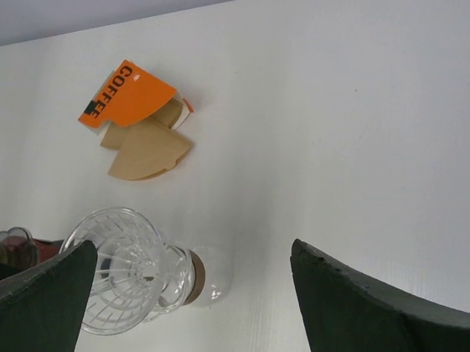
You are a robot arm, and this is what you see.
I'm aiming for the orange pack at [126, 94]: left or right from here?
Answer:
left
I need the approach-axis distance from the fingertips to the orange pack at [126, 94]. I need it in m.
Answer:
0.378
